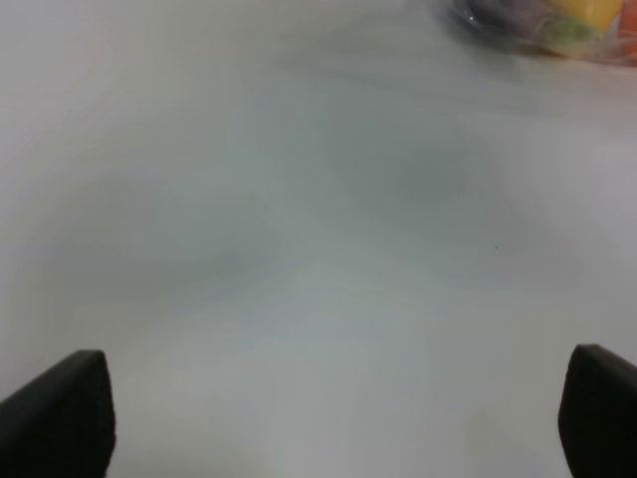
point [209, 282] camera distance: 0.39 m
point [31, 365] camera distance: 0.35 m
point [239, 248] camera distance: 0.40 m
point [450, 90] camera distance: 0.51 m
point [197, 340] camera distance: 0.36 m
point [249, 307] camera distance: 0.38 m
